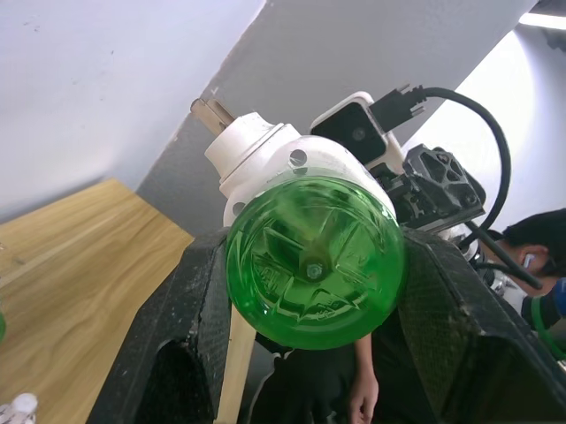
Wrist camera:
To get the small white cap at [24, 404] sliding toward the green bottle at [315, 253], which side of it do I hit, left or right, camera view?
Left.
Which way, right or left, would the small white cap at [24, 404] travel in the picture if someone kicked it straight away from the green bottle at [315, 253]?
Left.
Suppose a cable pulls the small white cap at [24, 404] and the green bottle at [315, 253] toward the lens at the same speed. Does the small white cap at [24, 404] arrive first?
No.
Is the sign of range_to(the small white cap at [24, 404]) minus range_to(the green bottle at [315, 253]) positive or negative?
Positive.
